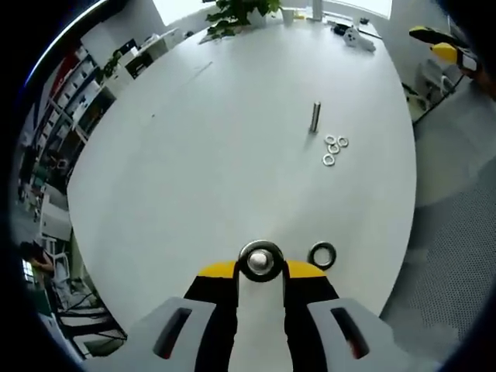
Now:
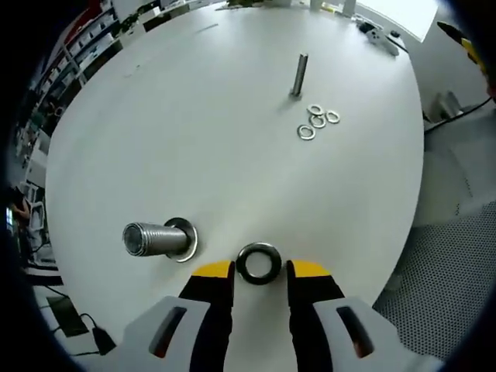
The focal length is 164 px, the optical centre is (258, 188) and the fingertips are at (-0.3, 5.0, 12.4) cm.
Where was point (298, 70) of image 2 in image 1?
[314, 115]
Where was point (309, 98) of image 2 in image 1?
[323, 131]
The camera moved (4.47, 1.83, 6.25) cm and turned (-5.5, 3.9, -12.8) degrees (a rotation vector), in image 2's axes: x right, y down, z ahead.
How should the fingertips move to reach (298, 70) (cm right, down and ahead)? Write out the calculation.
In image 1: (314, 115)
Lens distortion: too large to triangulate
Estimated depth ≈ 13.1 cm
Right of the camera ≈ 4.1 cm
Down from the camera ≈ -12.0 cm
Offset = (right, down, depth) − fingertips = (4.1, -12.0, 13.1) − (-0.3, 5.0, 12.4) = (4.4, -17.0, 0.7) cm
Between the fingers? no
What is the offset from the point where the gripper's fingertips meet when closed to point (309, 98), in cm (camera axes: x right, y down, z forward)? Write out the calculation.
In image 1: (323, 131)
Lens distortion: too large to triangulate
Estimated depth ≈ 17.0 cm
Right of the camera ≈ 6.2 cm
Down from the camera ≈ -10.8 cm
Offset = (right, down, depth) − fingertips = (6.2, -10.8, 17.0) − (-0.3, 5.0, 12.4) = (6.5, -15.8, 4.6) cm
Between the fingers? no
